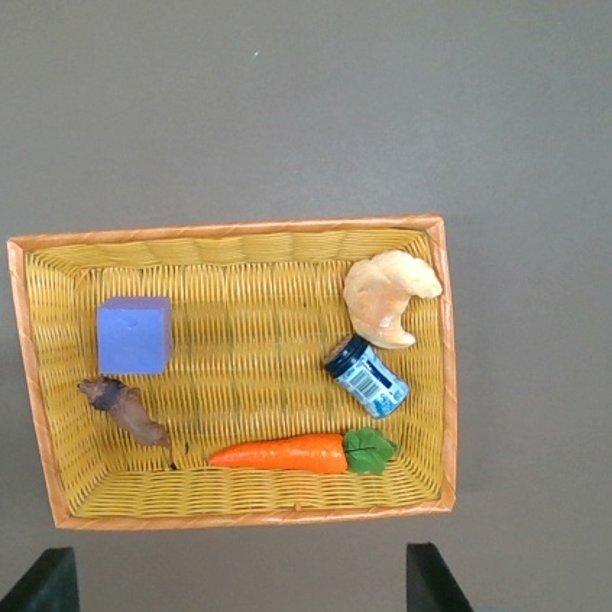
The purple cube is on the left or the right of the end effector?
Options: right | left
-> left
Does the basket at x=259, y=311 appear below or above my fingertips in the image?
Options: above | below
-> above
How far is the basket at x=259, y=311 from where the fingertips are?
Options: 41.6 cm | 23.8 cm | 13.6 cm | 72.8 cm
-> 41.6 cm
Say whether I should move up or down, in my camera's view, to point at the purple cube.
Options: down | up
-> up
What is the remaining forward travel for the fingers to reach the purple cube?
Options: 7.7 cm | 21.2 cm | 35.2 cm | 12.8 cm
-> 35.2 cm
